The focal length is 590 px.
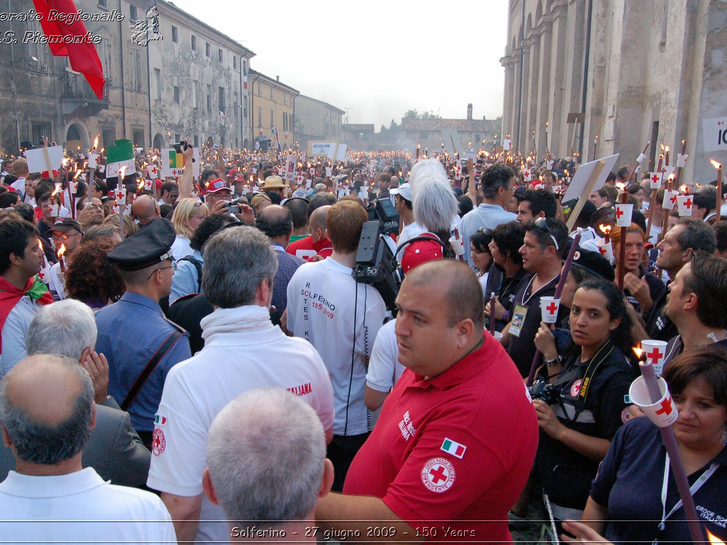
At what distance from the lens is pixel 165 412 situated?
212cm

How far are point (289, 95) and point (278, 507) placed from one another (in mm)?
74963

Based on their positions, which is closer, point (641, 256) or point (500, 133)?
point (641, 256)

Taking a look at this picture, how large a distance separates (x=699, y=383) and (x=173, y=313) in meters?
2.75

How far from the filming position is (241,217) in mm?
6647

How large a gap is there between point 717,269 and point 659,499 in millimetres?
1491

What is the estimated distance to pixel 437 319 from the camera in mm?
2088

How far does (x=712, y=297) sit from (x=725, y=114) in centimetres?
1324

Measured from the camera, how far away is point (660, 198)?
760cm

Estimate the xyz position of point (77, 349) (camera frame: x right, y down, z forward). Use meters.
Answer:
(-1.25, 0.34, 2.57)

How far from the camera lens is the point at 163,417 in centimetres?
211

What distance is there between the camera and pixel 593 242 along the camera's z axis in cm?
493

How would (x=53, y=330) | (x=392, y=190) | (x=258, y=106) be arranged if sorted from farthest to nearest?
1. (x=258, y=106)
2. (x=392, y=190)
3. (x=53, y=330)

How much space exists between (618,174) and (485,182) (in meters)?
8.73

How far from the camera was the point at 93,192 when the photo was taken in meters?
9.21

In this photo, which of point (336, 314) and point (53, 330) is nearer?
point (53, 330)

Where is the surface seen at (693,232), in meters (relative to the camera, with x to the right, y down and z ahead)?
(2.45, -0.30, 4.43)

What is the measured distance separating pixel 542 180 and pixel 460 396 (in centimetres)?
1137

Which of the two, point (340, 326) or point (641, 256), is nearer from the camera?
point (340, 326)

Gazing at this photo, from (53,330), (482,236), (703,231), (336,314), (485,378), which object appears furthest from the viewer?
(482,236)

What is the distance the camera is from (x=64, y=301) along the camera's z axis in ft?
8.76

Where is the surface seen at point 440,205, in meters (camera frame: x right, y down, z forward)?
(0.61, -0.53, 4.72)

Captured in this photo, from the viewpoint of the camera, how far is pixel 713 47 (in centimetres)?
1356
